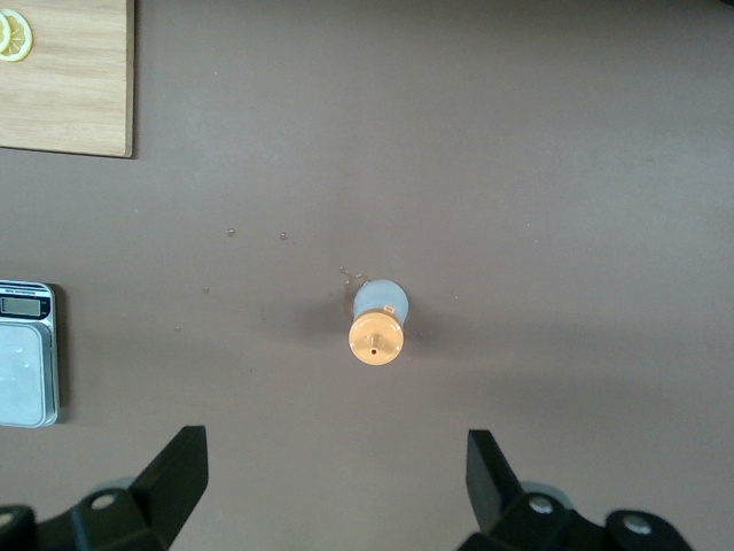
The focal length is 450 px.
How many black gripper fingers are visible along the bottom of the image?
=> Two black gripper fingers are visible.
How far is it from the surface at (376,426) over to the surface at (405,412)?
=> 0.045 metres.
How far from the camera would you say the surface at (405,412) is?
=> 0.608 metres.
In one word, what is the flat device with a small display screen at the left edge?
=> Scale
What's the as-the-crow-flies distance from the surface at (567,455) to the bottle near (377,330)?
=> 0.373 metres.
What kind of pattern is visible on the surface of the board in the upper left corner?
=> The board displays a light wood grain pattern.
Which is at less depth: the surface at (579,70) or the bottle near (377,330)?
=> The bottle near (377,330).
